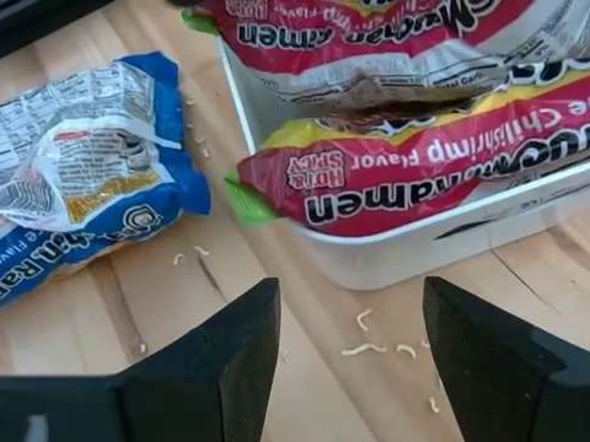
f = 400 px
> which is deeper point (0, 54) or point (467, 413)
point (0, 54)
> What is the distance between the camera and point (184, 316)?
180mm
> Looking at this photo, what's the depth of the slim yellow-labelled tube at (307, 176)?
not in view
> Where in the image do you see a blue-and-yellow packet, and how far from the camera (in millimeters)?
(52, 146), 184mm
